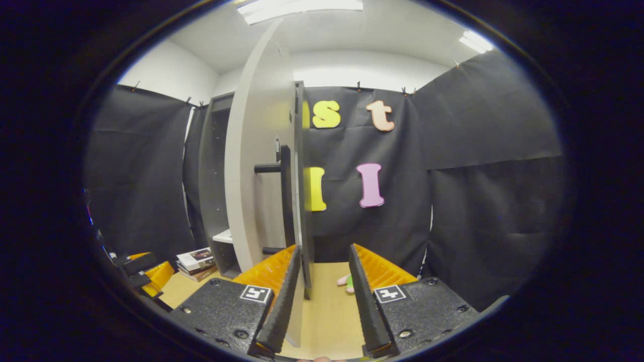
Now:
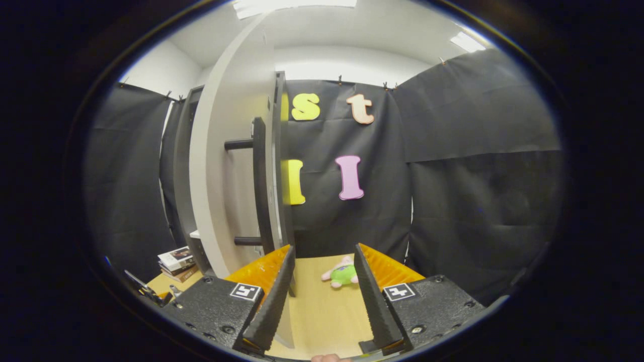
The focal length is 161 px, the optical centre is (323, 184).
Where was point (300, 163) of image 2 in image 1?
[321, 170]
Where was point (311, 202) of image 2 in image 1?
[332, 209]
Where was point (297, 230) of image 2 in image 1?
[316, 235]
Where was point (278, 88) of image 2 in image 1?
[298, 98]
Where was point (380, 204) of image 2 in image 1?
[400, 212]
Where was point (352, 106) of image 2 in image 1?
[372, 113]
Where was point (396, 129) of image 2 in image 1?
[416, 136]
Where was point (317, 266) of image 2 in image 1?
[334, 271]
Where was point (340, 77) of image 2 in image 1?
[358, 83]
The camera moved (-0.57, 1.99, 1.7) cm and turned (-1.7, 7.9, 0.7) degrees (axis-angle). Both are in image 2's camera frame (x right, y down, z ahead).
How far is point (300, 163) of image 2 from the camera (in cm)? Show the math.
Same point in image 1: (321, 170)
Lens distortion: small
Without the rotation = (321, 170) rotated by (1.7, -7.9, -0.7) degrees = (298, 165)
Shift in x = 298 - 300 = -2 px, too small to triangulate
Depth ≈ 102.6 cm
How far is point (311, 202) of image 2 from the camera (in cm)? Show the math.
Same point in image 1: (332, 209)
Lens distortion: small
Without the rotation = (332, 209) rotated by (1.7, -7.9, -0.7) degrees = (310, 204)
Shift in y = 204 - 202 = 2 px, too small to triangulate
Depth ≈ 102.4 cm
